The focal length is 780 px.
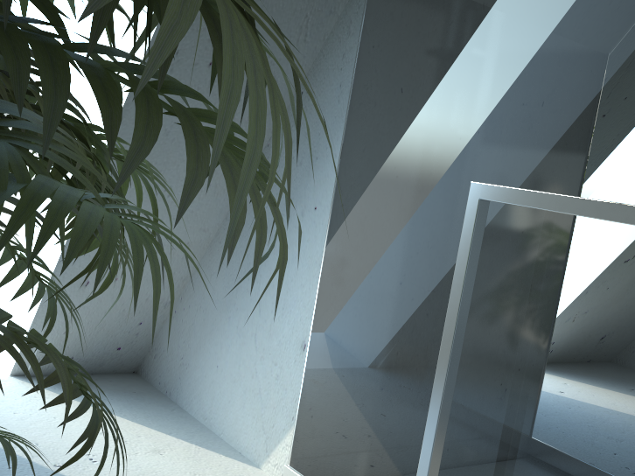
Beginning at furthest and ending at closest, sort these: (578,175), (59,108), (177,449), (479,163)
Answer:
1. (177,449)
2. (479,163)
3. (578,175)
4. (59,108)

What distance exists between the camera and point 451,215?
5.33ft

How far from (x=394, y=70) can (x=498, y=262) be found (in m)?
0.57

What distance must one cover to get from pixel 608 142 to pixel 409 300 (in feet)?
1.87

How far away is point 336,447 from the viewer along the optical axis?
1.87m

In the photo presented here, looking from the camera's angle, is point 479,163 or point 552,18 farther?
point 479,163

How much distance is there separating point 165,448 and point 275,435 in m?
0.33

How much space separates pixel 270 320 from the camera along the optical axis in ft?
7.08

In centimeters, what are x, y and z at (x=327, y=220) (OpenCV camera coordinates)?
(3, -5, 198)

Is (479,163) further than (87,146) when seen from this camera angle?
Yes

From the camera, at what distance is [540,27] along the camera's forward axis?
4.85 ft

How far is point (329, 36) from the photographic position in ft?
6.71

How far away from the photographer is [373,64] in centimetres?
189

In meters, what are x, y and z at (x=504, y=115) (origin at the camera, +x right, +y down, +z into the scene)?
(0.37, -0.24, 1.53)

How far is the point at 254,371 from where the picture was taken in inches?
86.7

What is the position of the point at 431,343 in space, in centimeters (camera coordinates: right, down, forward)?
(24, 23, 164)

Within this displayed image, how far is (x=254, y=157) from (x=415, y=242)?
56.7 inches

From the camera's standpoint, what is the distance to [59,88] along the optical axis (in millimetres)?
396

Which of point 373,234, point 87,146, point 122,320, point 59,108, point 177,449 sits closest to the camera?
point 59,108

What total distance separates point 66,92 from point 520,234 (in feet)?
3.92

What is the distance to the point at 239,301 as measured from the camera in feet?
7.56

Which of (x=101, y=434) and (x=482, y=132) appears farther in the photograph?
(x=101, y=434)

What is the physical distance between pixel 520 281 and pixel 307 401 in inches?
29.5
